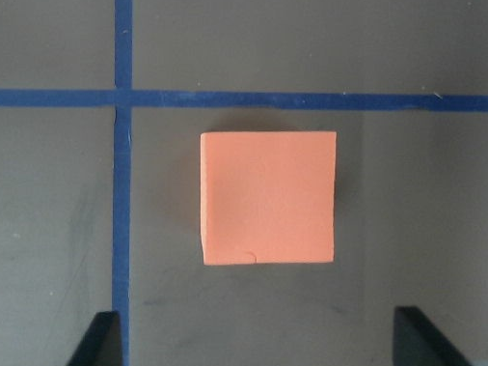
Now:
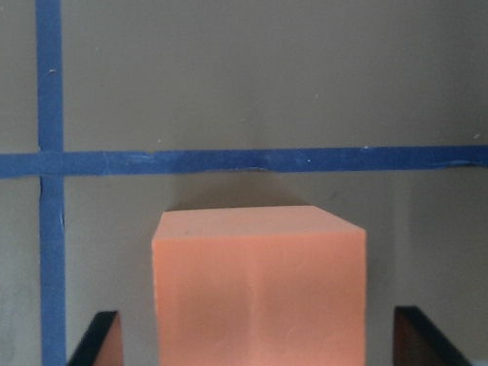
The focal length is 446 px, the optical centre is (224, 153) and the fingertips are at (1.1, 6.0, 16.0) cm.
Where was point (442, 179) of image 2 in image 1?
[397, 118]
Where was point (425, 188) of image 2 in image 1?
[385, 124]
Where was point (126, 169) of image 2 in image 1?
[175, 103]
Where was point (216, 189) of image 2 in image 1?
[237, 120]
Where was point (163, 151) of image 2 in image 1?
[201, 91]
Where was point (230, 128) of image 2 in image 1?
[249, 77]
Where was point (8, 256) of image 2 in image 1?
[91, 162]
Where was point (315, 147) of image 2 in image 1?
[309, 92]
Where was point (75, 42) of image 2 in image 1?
[142, 11]
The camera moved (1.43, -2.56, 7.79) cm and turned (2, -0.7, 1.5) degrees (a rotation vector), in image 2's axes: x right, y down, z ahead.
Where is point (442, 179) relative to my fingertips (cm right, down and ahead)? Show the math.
Match in image 1: (397, 118)
Lens distortion: small
Without the rotation = (397, 118) rotated by (-2, 0.7, -1.5) degrees = (402, 129)
Parallax in y = 129 - 179 = -50 px
Pixels from centre = 129 - 153 = -24 px
Depth = (focal length × move down - pixels from centre × move ahead) / parallax = (446 × (-2.56) - (-24) × 7.79) / (-50) = (-1141.76 - (-186.96)) / (-50) = -954.8 / (-50) = 19.1 cm
Right of the camera = (x - centre x) × depth / focal length = (442 - 224) × 19.1 / 446 = 9.3 cm
Down from the camera = (y - centre y) × depth / focal length = (179 - 153) × 19.1 / 446 = 1.1 cm
From the fingertips = (right, down, depth) - fingertips = (9.3, 1.1, 19.1) - (1.1, 6.0, 16.0) = (8.2, -4.9, 3.1) cm
Between the fingers? no
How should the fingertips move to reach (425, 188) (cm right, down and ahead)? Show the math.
Match in image 1: (385, 124)
Lens distortion: small
Without the rotation = (385, 124) rotated by (-2, 0.7, -1.5) degrees = (390, 135)
Parallax in y = 135 - 188 = -53 px
Pixels from centre = 135 - 153 = -18 px
Depth = (focal length × move down - pixels from centre × move ahead) / parallax = (446 × (-2.56) - (-18) × 7.79) / (-53) = (-1141.76 - (-140.22)) / (-53) = -1001.54 / (-53) = 18.9 cm
Right of the camera = (x - centre x) × depth / focal length = (425 - 224) × 18.9 / 446 = 8.5 cm
Down from the camera = (y - centre y) × depth / focal length = (188 - 153) × 18.9 / 446 = 1.5 cm
From the fingertips = (right, down, depth) - fingertips = (8.5, 1.5, 18.9) - (1.1, 6.0, 16.0) = (7.4, -4.5, 2.9) cm
Between the fingers? no
